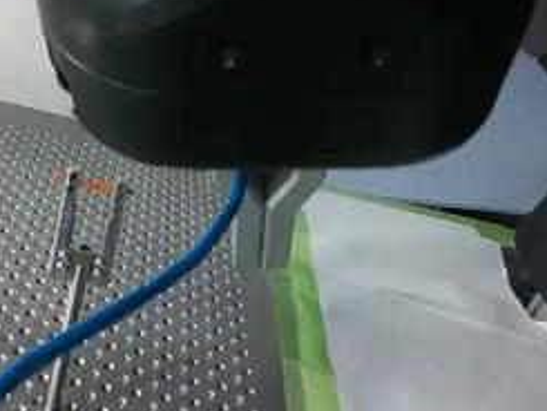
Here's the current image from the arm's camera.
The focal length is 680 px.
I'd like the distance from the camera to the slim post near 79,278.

0.350 m.

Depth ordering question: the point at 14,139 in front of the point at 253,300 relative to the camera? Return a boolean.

False

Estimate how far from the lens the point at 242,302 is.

0.566 m.

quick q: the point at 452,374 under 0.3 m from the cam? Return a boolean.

False

